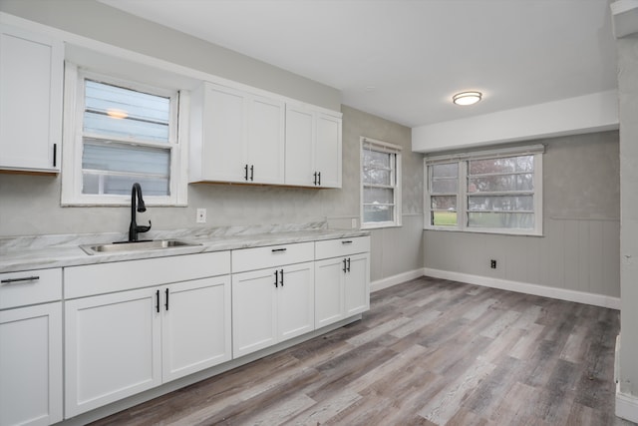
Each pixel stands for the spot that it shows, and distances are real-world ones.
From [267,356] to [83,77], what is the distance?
2507mm

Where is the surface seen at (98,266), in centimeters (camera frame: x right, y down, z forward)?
(-121, 30, 175)

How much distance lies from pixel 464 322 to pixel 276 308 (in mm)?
2069

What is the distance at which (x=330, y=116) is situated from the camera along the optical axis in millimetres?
3449

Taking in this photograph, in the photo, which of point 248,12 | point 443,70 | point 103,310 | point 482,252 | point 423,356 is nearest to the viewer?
point 103,310

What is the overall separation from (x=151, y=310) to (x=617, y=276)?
16.1ft

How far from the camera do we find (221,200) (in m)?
2.89

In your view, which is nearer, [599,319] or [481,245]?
[599,319]

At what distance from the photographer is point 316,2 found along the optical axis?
211 centimetres

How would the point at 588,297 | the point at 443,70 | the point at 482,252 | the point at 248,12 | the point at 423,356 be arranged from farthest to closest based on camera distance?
the point at 482,252
the point at 588,297
the point at 443,70
the point at 423,356
the point at 248,12

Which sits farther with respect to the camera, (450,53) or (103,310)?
(450,53)

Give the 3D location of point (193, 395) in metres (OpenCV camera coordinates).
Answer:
(-0.81, 1.18, 2.06)

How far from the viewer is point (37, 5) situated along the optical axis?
75.0 inches

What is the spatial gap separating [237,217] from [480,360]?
239 centimetres

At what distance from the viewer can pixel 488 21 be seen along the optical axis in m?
2.30

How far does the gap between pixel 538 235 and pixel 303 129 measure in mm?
3583

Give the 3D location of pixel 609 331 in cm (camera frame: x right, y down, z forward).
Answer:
(285, 116, 313)

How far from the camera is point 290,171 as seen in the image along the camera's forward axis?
3.08 meters

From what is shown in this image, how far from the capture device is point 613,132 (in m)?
3.84

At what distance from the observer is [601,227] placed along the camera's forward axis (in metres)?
3.91

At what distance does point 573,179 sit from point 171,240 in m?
4.75

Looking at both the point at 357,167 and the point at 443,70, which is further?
the point at 357,167

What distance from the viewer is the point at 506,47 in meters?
2.66
